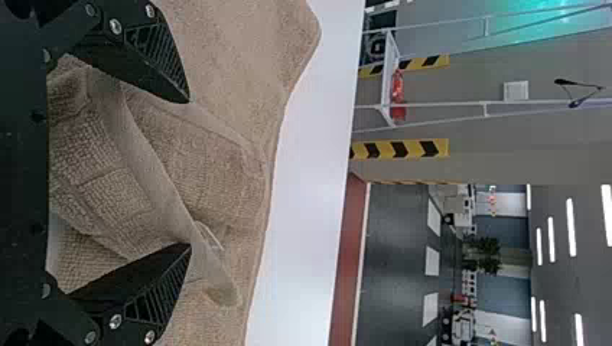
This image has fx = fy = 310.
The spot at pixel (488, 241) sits 42.7 ft from the camera.
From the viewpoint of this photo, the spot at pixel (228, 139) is 0.8 ft away.
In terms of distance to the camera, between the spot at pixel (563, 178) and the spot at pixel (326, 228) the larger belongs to the spot at pixel (563, 178).
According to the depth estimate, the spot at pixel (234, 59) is 0.9 ft from the camera.
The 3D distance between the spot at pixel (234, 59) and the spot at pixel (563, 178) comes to 8.4 ft.
